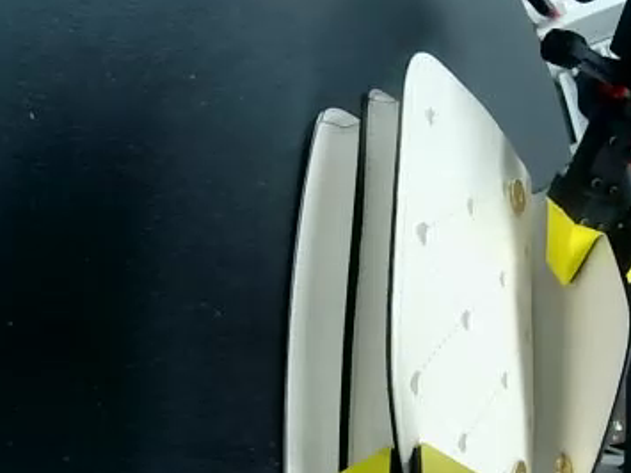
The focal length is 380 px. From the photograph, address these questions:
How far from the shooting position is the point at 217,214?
143mm

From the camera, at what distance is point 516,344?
0.513ft

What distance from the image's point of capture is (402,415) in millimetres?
94

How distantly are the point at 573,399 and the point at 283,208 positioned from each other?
16.5cm

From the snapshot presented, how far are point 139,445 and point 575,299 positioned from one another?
207mm

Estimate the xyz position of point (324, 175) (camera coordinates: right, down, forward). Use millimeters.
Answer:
(3, -28, 169)

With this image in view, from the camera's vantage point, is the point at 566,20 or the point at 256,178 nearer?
the point at 256,178

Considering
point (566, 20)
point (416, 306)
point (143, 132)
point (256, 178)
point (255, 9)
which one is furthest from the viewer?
point (566, 20)

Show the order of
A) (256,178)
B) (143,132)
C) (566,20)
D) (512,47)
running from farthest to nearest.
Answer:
1. (566,20)
2. (512,47)
3. (256,178)
4. (143,132)

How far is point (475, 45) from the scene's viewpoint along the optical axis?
1.023 feet

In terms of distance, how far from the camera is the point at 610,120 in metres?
0.12

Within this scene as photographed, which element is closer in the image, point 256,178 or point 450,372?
point 450,372

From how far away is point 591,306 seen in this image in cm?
14.7

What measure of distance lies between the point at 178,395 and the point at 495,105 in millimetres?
323

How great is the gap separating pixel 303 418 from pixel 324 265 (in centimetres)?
6.2

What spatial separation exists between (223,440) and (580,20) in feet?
12.22

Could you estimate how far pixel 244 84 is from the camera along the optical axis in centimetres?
16.4

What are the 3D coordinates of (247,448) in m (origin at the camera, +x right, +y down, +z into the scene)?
(-0.029, 0.076, 0.122)

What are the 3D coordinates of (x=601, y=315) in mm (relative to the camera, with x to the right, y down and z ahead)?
(134, 33, 138)

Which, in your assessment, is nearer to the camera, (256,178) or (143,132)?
(143,132)

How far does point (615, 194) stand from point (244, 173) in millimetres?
163

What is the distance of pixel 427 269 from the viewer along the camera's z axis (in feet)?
0.39

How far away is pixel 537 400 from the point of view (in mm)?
158
